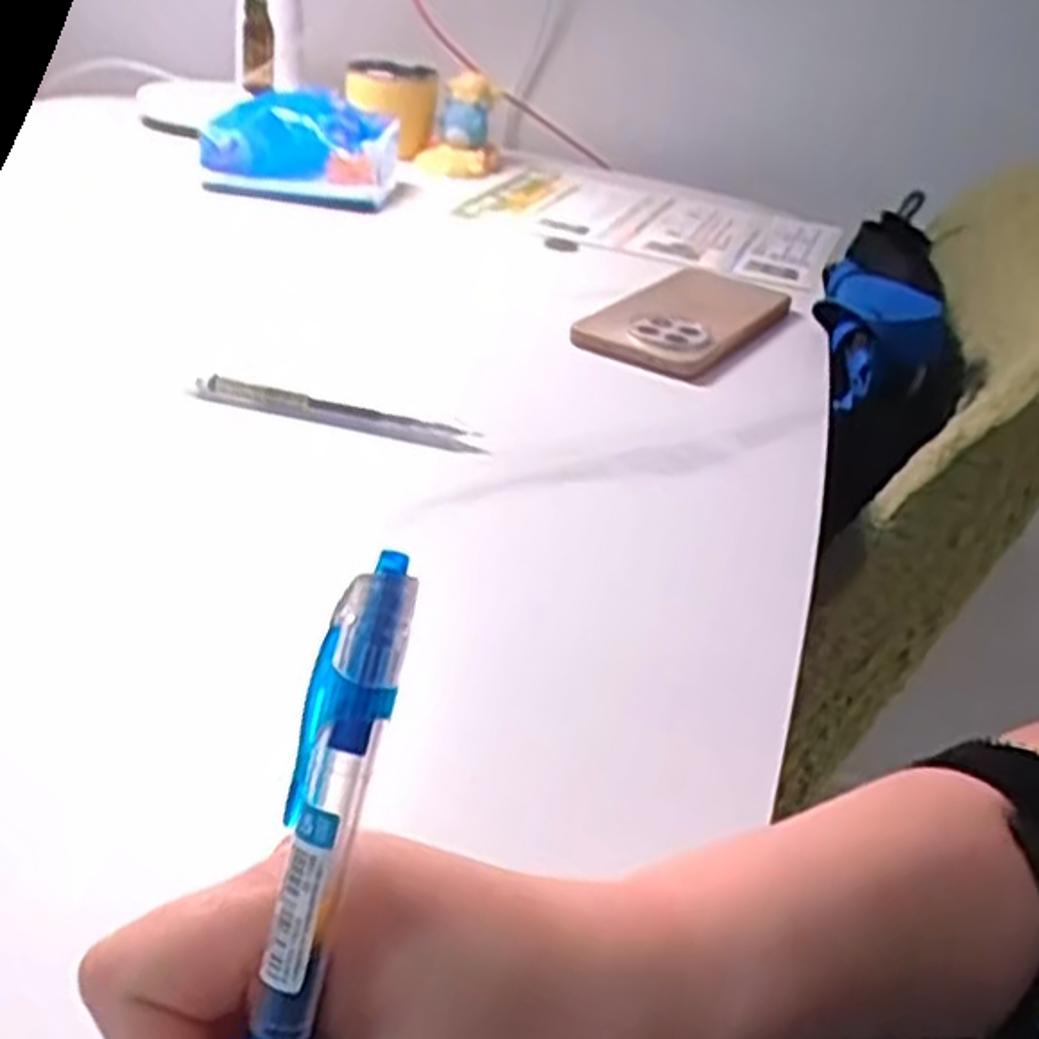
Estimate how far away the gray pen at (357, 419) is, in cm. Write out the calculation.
Edges: (195, 386), (483, 448)
Real size across the view ~ 13.2 cm
Size in the image = sqrt((483 - 195)**2 + (448 - 386)**2) = 295 px
Focal length ~ 1120 px
Distance from the camera = focal length * real size / size in the image = 1120 * 13.2 / 295 = 50.1 cm
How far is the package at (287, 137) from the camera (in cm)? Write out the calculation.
Edges: (200, 134), (397, 139)
Real size across the view ~ 13.8 cm
Size in the image = sqrt((397 - 200)**2 + (139 - 134)**2) = 197 px
Distance from the camera = focal length * real size / size in the image = 1120 * 13.8 / 197 = 78.5 cm
